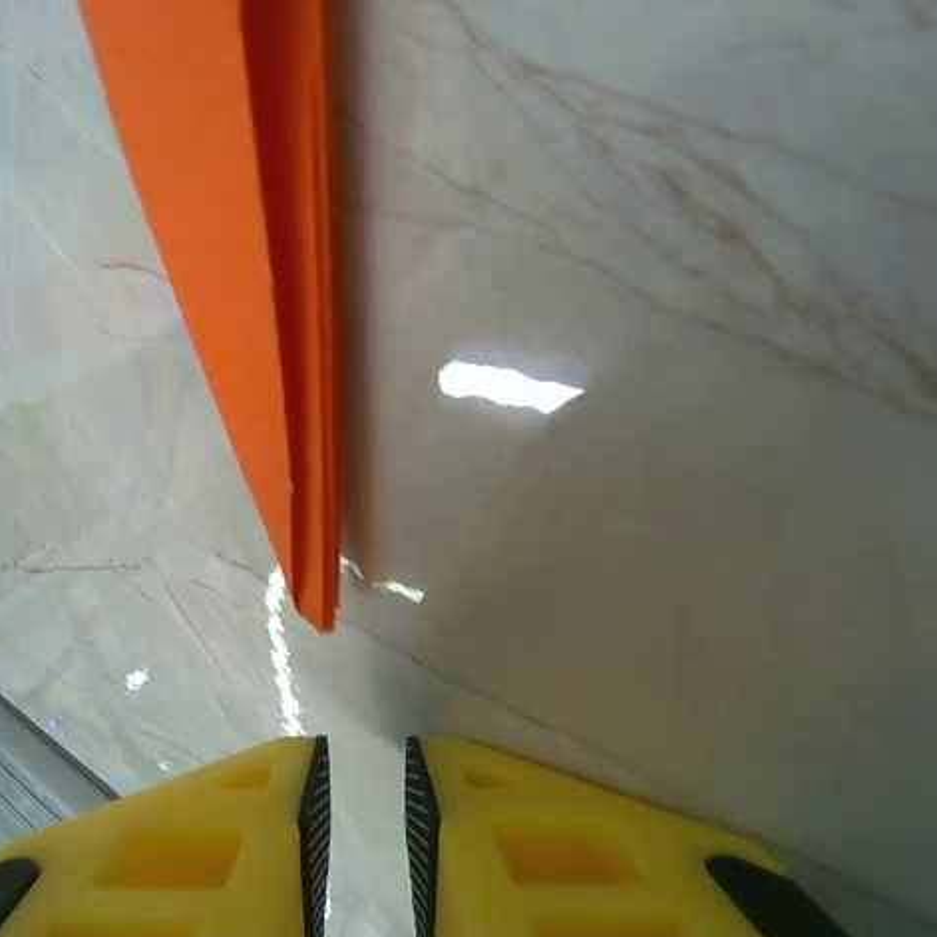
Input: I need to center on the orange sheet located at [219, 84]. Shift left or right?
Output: Left
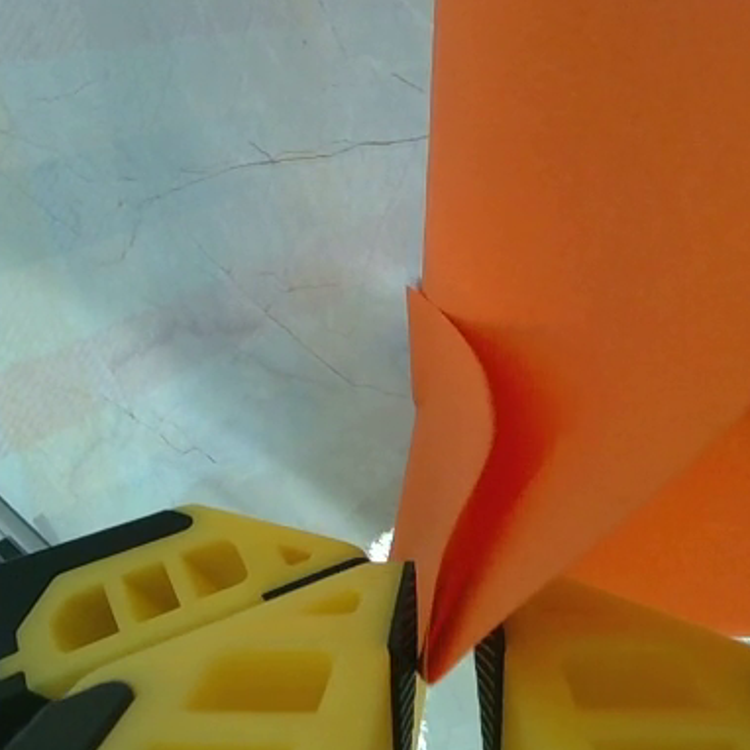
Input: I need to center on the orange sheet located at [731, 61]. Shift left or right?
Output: Right
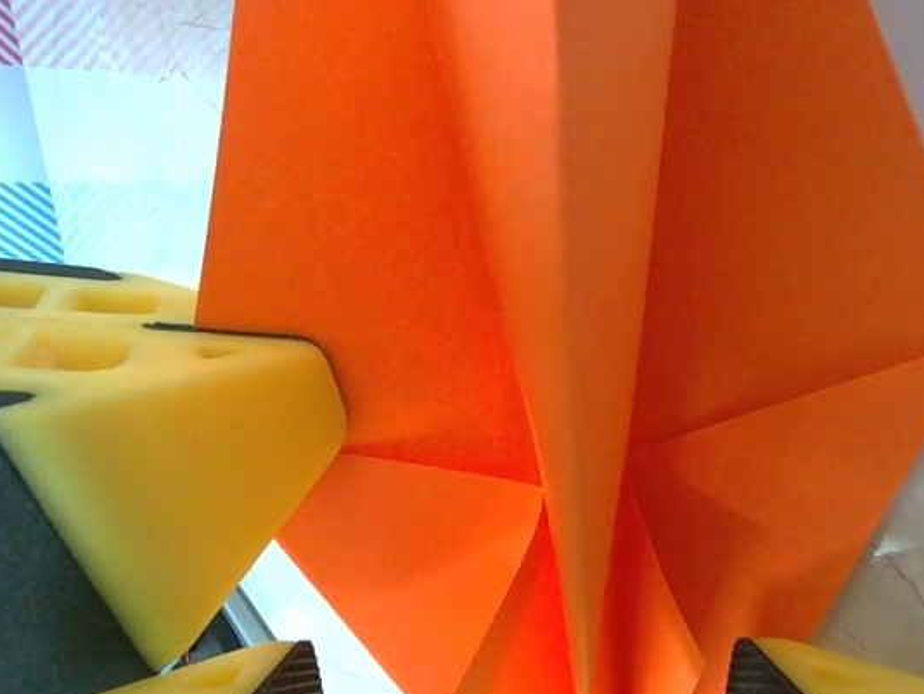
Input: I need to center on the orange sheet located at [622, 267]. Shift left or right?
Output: Right
